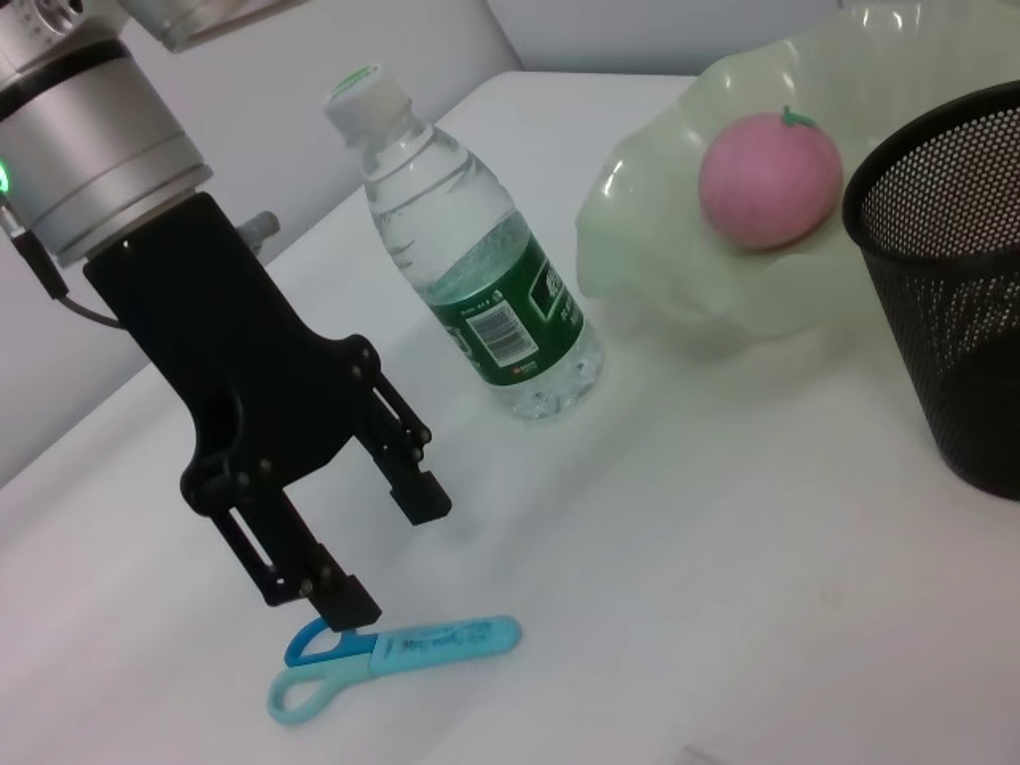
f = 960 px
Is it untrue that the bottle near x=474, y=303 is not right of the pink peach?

No.

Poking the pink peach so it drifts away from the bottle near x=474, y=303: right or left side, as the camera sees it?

Left.

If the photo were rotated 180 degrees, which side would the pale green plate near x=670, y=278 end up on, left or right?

Left.

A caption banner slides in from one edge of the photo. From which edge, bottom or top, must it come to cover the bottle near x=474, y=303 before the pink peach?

Bottom.

